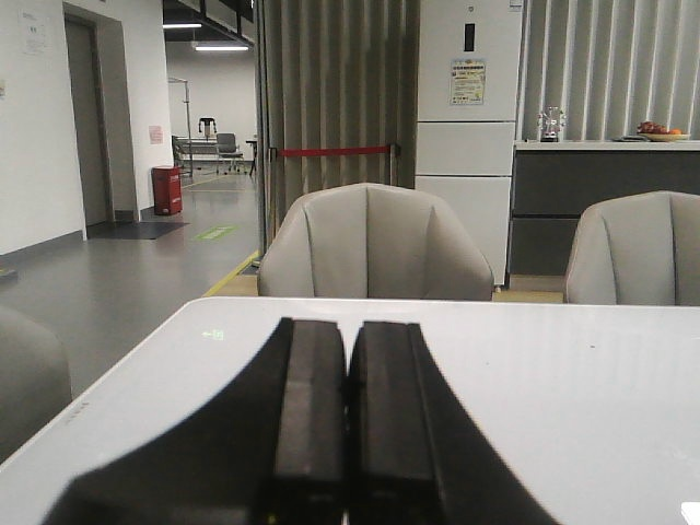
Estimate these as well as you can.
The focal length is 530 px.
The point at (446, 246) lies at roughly one hundred fifteen centimetres from the camera.
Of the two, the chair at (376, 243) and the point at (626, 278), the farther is the chair at (376, 243).
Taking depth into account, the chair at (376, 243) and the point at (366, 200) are ten centimetres apart.
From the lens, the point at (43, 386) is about seventy-three centimetres away.
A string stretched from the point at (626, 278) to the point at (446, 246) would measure thirty-five centimetres.
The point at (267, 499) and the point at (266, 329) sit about seventy-five centimetres from each other.
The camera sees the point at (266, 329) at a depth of eighty centimetres.
